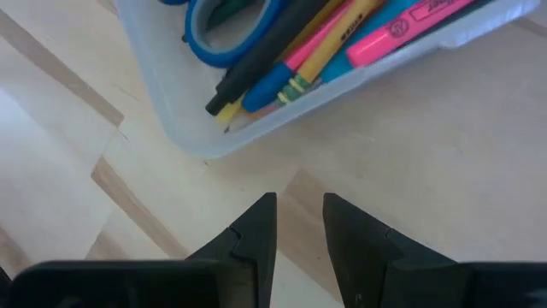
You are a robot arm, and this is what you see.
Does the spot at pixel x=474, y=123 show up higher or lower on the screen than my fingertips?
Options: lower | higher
higher
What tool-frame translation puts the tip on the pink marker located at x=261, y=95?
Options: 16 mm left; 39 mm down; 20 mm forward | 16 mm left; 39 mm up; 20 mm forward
16 mm left; 39 mm up; 20 mm forward
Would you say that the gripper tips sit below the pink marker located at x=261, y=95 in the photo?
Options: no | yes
yes
